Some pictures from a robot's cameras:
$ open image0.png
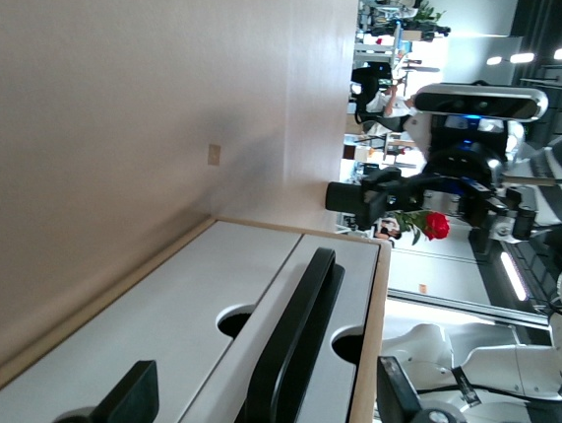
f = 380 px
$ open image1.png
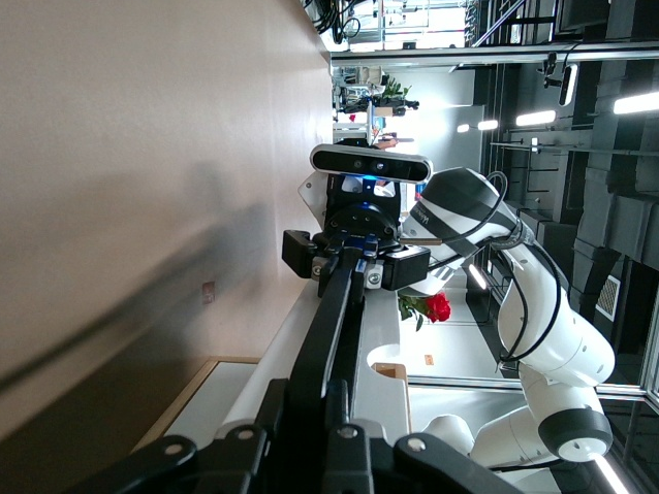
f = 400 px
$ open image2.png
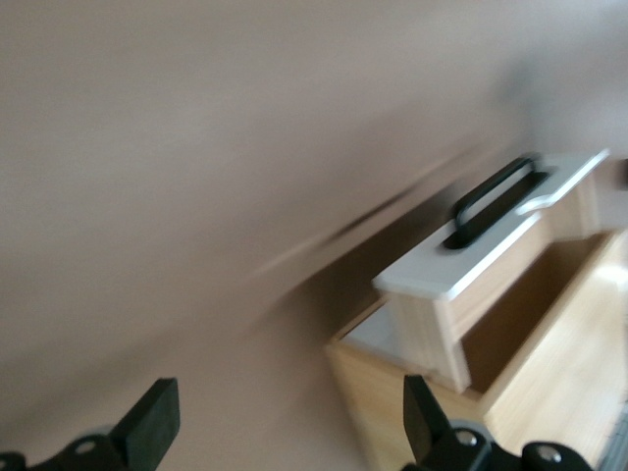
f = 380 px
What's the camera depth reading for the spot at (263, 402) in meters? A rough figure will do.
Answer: 0.41 metres
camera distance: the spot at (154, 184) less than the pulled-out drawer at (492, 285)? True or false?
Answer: true
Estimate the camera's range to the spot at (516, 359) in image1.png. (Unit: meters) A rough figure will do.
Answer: 0.55 metres
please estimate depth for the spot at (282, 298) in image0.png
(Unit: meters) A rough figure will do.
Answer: 0.29 metres
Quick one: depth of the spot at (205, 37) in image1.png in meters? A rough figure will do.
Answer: 0.40 metres
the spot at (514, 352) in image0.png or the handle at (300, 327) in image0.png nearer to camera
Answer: the handle at (300, 327) in image0.png
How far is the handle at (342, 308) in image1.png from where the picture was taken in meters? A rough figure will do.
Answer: 0.20 metres
